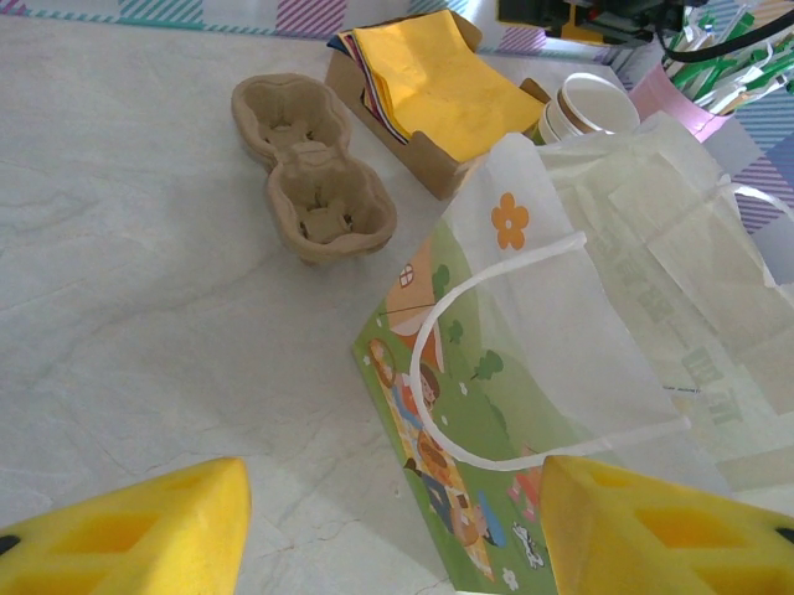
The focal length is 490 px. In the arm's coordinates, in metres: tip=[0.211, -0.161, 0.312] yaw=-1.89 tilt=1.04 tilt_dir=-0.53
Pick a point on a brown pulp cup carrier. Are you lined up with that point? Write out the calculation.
Brown pulp cup carrier: pixel (335, 211)
Where the gripper would land, going straight down: (249, 566)
Error right in the image ≈ 0.037 m
Error up in the image ≈ 0.305 m
Image right, in the arm's axes = (cos(yaw), sin(yaw)) = (cos(-1.89), sin(-1.89)) = (-0.314, -0.949)
Image up, in the arm's axes = (-sin(yaw), cos(yaw)) = (0.949, -0.314)
Move = error right · image right + error up · image up = 0.037 · (-0.314, -0.949) + 0.305 · (0.949, -0.314) = (0.278, -0.131) m
Target = tip + move = (0.211, -0.161) + (0.278, -0.131) = (0.489, -0.292) m
Length of the move = √(0.278² + (-0.131)²) = 0.307 m
Lined up (within 0.02 m)? 0.307 ≥ 0.02, so no
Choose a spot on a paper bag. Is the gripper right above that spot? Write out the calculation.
Paper bag: pixel (498, 356)
Where the gripper would land, going straight down: (249, 566)
Error right in the image ≈ 0.091 m
Error up in the image ≈ 0.085 m
Image right, in the arm's axes = (cos(yaw), sin(yaw)) = (cos(-1.89), sin(-1.89)) = (-0.314, -0.949)
Image up, in the arm's axes = (-sin(yaw), cos(yaw)) = (0.949, -0.314)
Move = error right · image right + error up · image up = 0.091 · (-0.314, -0.949) + 0.085 · (0.949, -0.314) = (0.052, -0.113) m
Target = tip + move = (0.211, -0.161) + (0.052, -0.113) = (0.263, -0.274) m
Length of the move = √(0.052² + (-0.113)²) = 0.124 m
Lined up (within 0.02 m)? 0.124 ≥ 0.02, so no
